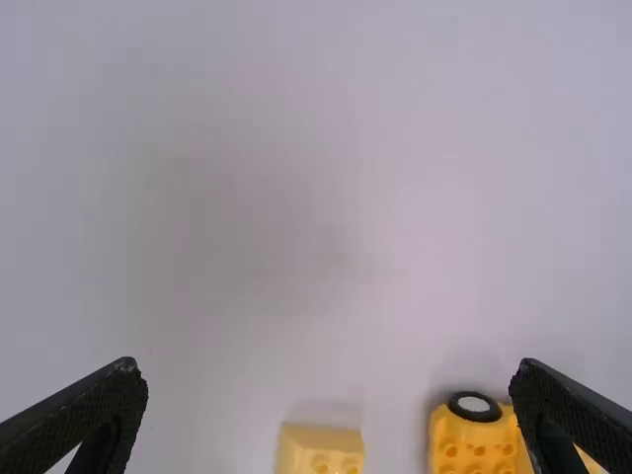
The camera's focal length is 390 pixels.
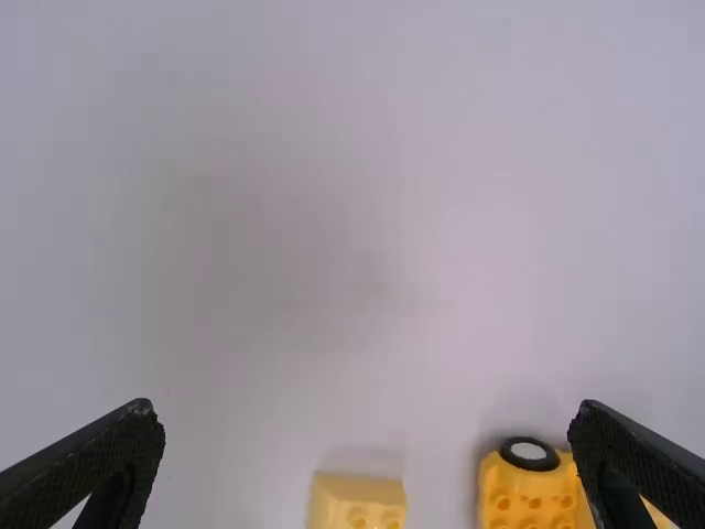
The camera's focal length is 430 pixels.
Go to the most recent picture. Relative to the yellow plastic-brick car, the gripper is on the left.
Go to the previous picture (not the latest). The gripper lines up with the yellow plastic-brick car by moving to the right.
